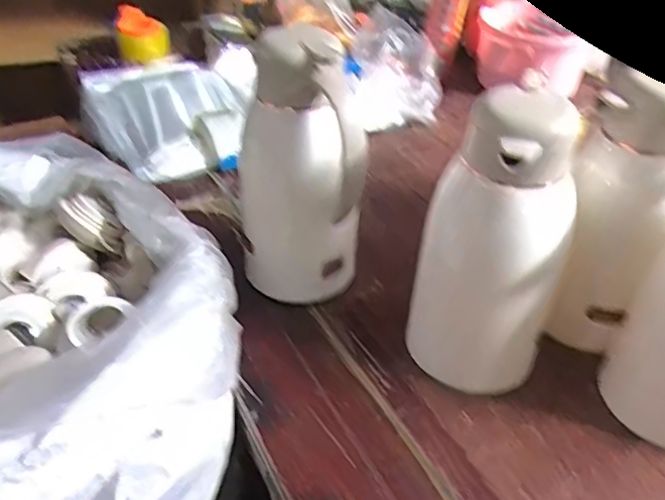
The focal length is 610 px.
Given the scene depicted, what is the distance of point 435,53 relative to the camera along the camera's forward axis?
112.1 centimetres

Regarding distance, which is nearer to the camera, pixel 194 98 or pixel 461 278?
pixel 461 278

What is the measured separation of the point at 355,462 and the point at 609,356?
0.283 m

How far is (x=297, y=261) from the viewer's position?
66.1 cm

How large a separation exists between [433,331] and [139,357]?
0.926 feet

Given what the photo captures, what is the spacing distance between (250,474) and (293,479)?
0.433 feet

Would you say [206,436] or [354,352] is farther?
[354,352]

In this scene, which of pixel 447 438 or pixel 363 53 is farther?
pixel 363 53

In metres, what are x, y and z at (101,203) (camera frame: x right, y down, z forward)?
(-0.257, -0.052, 0.677)

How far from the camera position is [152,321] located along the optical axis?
0.502m

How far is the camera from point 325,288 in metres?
0.698

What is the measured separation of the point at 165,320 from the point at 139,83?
2.171ft

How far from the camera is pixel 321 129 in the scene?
1.924 ft

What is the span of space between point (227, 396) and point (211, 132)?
0.489m

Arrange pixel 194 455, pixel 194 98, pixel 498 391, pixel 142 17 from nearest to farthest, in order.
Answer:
pixel 194 455
pixel 498 391
pixel 194 98
pixel 142 17

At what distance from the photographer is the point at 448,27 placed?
44.54 inches

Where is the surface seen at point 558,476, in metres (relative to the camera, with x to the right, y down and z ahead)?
(0.202, 0.202, 0.545)

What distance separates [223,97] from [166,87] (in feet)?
0.331

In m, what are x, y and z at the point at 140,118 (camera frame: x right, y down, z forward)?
(-0.335, -0.229, 1.061)

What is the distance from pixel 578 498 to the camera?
1.736 feet

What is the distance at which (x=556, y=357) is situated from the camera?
662 millimetres

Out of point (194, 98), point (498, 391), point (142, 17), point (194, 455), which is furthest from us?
point (142, 17)

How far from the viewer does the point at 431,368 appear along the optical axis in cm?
62.3
